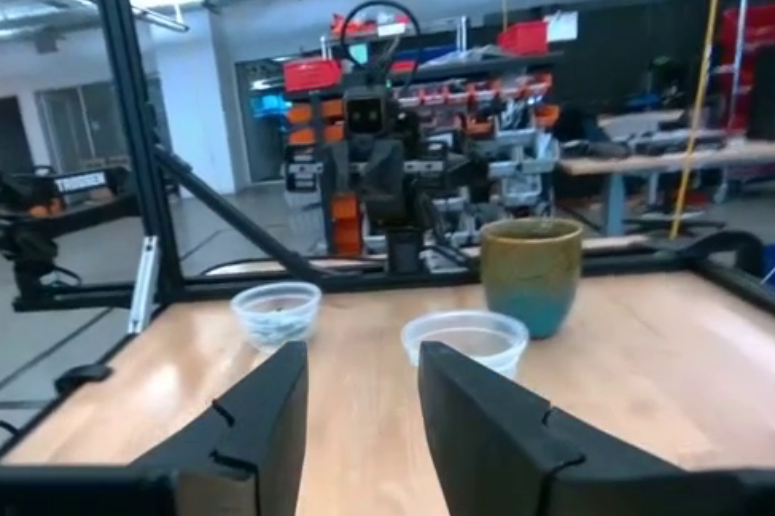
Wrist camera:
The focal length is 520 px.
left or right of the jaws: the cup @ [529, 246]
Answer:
right
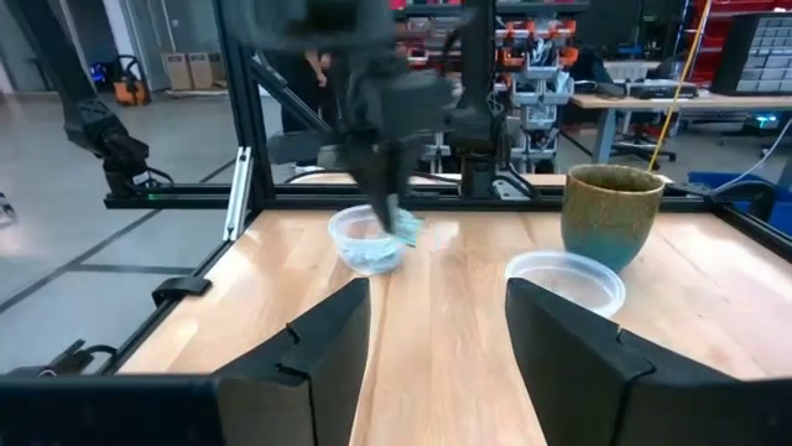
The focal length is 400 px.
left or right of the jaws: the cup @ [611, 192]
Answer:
right
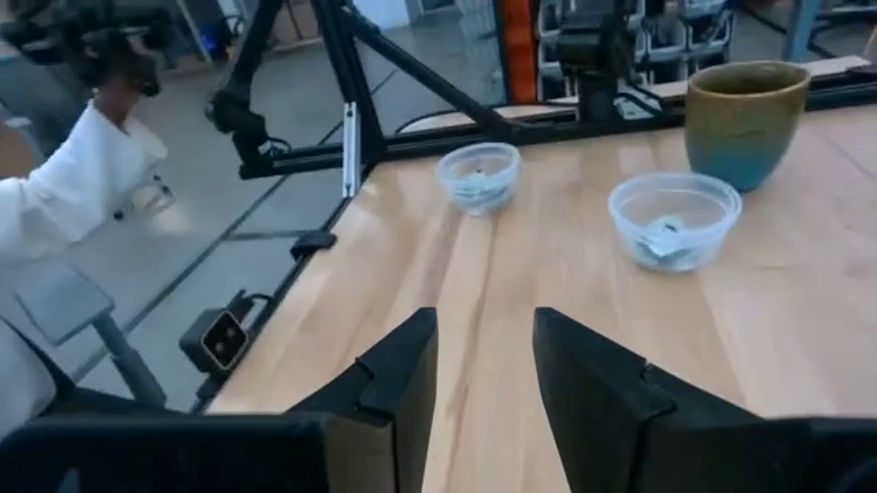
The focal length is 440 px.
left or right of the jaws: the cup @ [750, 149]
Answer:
right
